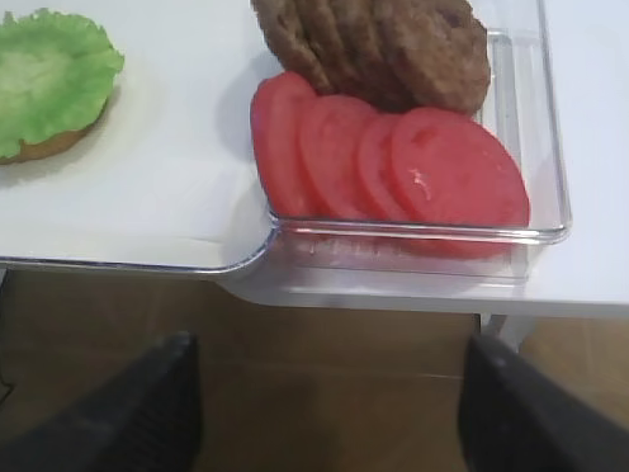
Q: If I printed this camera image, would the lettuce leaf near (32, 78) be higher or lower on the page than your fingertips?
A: Higher.
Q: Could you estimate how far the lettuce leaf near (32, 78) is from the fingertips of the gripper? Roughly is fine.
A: 32 cm.
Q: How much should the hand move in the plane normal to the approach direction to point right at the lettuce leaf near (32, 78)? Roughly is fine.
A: 17 cm left, 3 cm up.
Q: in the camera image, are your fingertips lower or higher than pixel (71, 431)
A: Higher.
